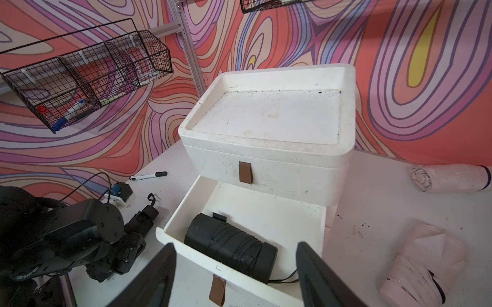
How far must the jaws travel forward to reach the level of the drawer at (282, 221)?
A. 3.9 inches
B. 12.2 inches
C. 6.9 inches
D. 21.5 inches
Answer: C
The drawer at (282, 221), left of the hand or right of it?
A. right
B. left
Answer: A
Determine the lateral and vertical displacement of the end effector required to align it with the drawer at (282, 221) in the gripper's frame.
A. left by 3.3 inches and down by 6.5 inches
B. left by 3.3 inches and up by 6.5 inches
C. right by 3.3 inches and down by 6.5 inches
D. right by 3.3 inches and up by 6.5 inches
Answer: C
